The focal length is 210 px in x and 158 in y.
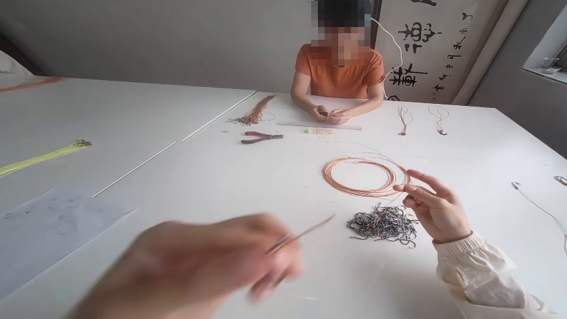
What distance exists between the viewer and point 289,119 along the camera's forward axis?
2.788 ft

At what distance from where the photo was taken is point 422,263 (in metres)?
0.296

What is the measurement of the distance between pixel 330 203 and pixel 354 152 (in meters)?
0.245

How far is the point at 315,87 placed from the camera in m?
1.051

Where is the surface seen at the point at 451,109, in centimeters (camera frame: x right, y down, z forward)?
(77.2, -32.2, 83.8)

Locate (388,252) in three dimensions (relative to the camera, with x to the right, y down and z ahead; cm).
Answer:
(17.7, 21.7, 32.7)

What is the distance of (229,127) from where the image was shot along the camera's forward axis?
2.701 ft

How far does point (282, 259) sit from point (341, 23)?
93.6 centimetres

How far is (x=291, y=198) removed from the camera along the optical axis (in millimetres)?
502

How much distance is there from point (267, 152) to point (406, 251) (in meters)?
0.493

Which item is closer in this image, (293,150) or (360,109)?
(293,150)

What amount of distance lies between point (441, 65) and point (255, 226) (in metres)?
1.994

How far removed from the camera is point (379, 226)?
1.218 ft

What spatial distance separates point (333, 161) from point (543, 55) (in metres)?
1.389

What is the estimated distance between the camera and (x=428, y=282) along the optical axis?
0.893ft

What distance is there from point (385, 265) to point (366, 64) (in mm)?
977

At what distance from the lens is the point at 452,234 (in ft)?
0.718

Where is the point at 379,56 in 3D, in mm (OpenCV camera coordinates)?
(388, -565, 833)

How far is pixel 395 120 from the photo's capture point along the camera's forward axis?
0.780 meters
